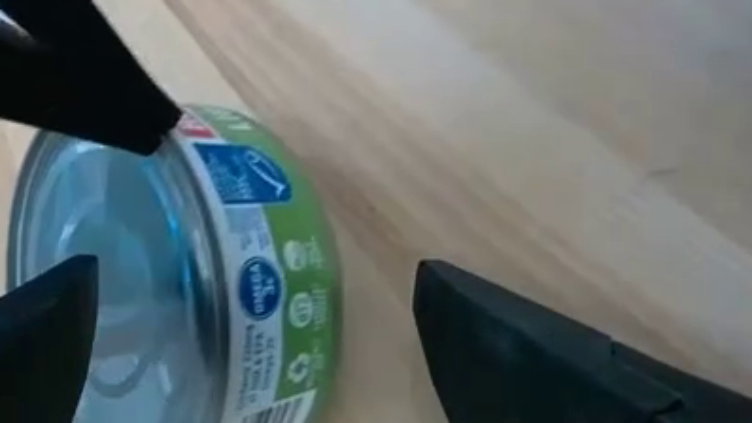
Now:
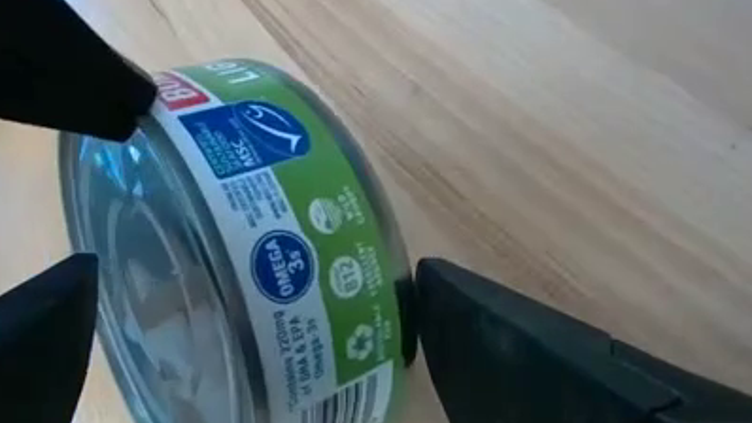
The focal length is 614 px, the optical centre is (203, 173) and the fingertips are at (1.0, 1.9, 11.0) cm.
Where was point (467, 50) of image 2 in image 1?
[398, 85]
